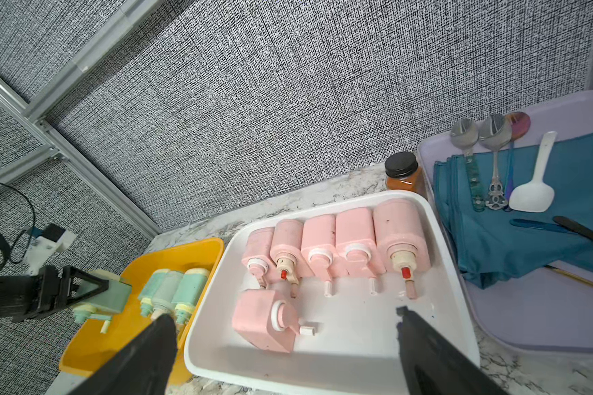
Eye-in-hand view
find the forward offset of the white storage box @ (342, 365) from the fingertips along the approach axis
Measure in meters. 0.107 m.
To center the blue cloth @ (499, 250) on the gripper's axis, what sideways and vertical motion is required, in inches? Right 9.5 in, down 3.0 in.
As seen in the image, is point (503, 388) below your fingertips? Yes.
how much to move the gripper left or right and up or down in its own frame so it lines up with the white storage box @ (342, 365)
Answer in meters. Right 0.070 m, down 0.214 m.
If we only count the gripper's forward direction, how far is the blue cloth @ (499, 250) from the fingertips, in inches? 5.8 in.
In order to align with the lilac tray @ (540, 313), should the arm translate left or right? Right.
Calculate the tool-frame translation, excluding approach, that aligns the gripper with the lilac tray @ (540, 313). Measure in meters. Right 0.260 m, down 0.115 m.
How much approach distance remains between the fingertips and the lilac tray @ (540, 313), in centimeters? 10.0 cm.
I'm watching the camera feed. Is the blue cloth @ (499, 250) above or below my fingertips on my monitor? Above.
